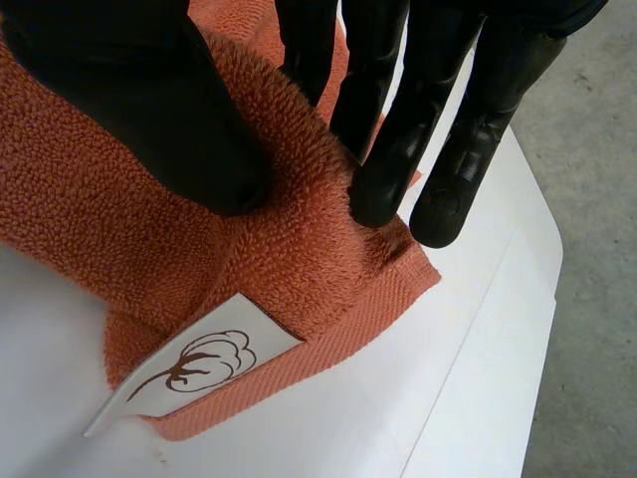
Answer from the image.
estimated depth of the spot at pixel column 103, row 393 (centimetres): 14.4
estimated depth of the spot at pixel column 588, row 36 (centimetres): 51.8
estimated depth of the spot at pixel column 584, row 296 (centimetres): 67.2
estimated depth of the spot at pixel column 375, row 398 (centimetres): 24.0
